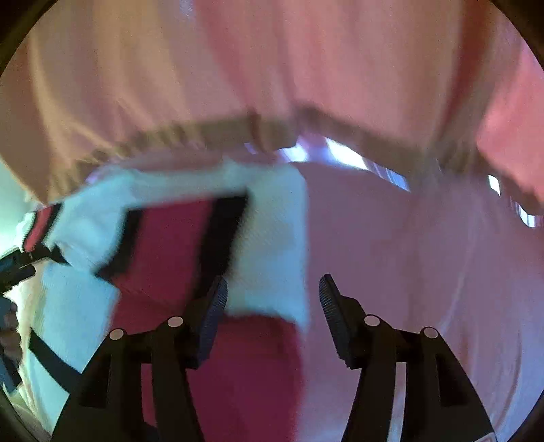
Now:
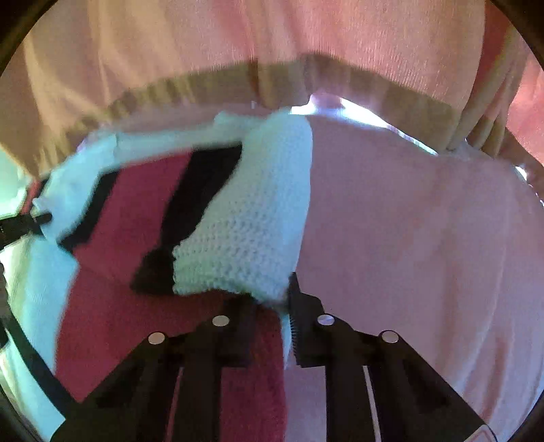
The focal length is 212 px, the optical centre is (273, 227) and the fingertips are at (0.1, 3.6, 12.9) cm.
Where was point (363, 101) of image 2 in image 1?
[344, 141]
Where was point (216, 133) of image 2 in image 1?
[227, 180]
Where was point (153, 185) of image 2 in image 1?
[180, 225]
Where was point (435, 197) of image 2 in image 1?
[406, 222]
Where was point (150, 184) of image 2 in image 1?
[177, 223]
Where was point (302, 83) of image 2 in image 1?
[294, 130]
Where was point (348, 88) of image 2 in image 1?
[333, 133]
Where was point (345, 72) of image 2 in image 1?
[331, 122]
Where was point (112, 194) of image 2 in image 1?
[141, 231]
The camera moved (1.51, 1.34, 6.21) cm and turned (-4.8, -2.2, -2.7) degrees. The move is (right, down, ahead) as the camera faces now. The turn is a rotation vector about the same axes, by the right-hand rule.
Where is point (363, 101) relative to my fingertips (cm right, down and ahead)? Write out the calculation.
In image 1: (344, 141)
Lens distortion: too large to triangulate
Estimated depth ~ 22.0 cm
Right of the camera ~ 11.6 cm
Down from the camera ~ -16.3 cm
Offset = (right, down, depth) - fingertips = (11.6, -16.3, 22.0) - (0.1, 3.6, 12.9) = (11.5, -19.9, 9.1) cm
Between the fingers? no
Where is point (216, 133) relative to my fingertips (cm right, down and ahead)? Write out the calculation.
In image 1: (227, 180)
Lens distortion: too large to triangulate
Estimated depth ~ 21.3 cm
Right of the camera ~ -6.4 cm
Down from the camera ~ -10.4 cm
Offset = (right, down, depth) - fingertips = (-6.4, -10.4, 21.3) - (0.1, 3.6, 12.9) = (-6.5, -14.0, 8.4) cm
Between the fingers? no
